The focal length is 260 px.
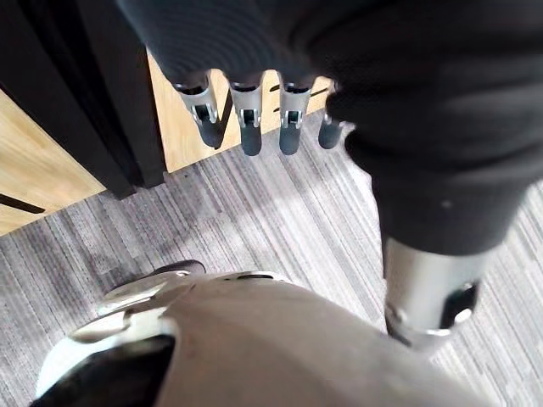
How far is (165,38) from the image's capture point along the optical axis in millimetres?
76

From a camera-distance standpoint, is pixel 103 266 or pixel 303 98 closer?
pixel 303 98

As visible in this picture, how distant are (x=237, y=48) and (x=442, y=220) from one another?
0.071 meters

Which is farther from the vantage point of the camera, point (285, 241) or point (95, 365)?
point (285, 241)

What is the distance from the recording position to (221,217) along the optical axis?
640mm

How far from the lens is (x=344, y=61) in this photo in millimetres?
55

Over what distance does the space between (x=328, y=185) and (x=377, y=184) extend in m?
0.672

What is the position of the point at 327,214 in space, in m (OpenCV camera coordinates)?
(0.137, 0.010, 0.708)

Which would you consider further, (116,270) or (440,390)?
(116,270)

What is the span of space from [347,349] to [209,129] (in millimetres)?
142

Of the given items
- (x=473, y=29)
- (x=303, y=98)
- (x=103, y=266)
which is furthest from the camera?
(x=103, y=266)

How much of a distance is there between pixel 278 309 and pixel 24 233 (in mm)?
711

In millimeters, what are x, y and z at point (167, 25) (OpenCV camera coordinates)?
(-31, -52, 71)

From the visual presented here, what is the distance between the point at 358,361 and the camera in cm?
6.8

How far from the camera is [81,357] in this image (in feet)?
0.255

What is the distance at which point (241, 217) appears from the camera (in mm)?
652

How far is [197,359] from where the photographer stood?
0.074 m

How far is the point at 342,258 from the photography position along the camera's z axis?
2.283 feet

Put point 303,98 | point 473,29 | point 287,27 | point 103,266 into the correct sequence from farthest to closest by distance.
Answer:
1. point 103,266
2. point 303,98
3. point 287,27
4. point 473,29

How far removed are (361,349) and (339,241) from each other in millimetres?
650

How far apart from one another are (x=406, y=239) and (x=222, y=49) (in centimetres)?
7.5

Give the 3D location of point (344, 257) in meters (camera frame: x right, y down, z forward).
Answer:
(0.179, 0.129, 0.698)

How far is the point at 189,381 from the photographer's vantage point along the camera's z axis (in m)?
0.065
